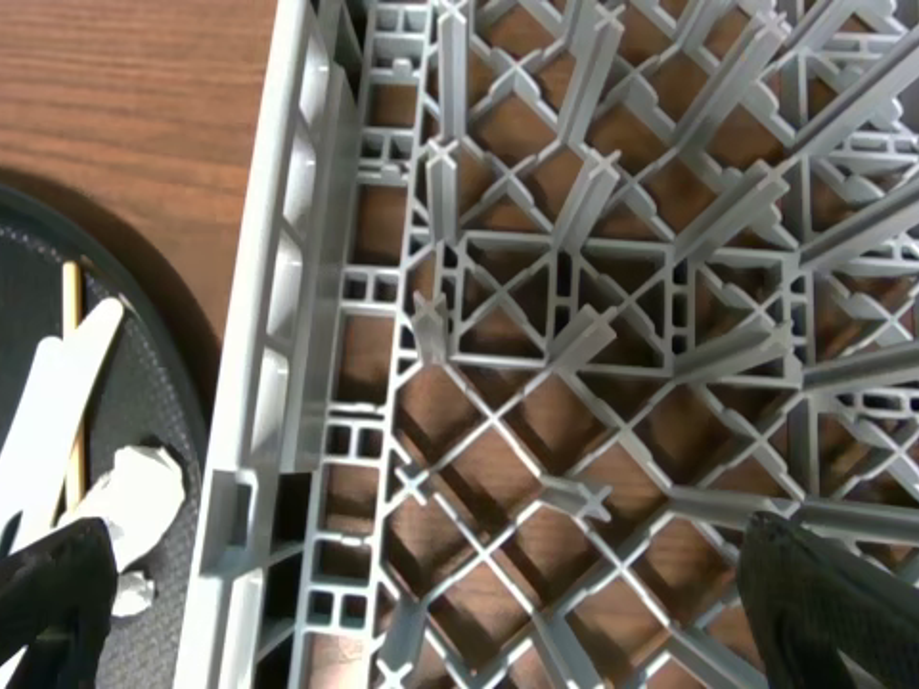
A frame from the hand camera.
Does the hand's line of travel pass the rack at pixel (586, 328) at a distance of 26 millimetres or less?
nope
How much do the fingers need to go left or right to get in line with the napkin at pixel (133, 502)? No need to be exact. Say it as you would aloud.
left one hundred twenty-four millimetres
